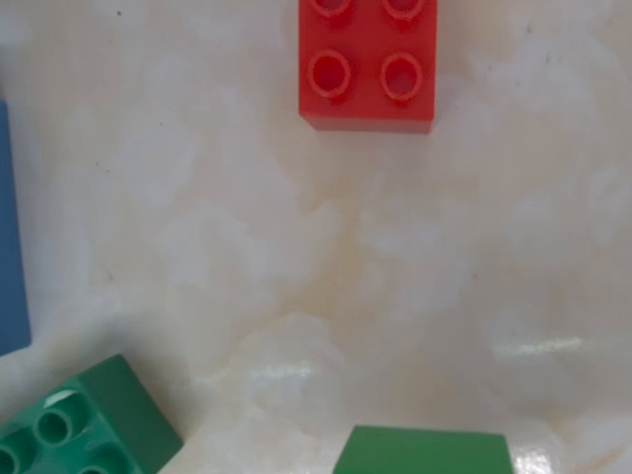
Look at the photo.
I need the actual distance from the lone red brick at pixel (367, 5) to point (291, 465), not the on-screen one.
4.7 in

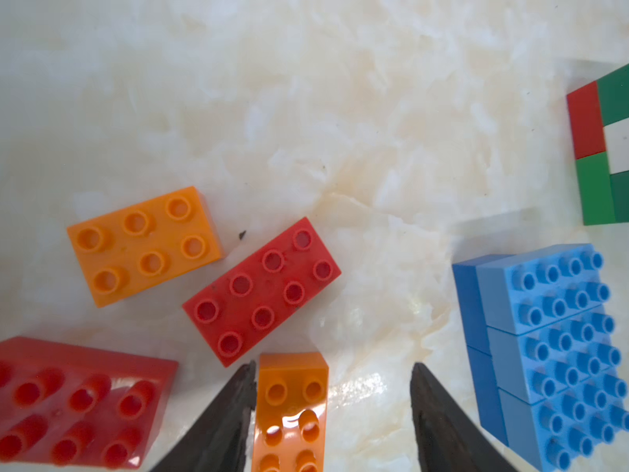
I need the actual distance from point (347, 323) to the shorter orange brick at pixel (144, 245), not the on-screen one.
4.0 in

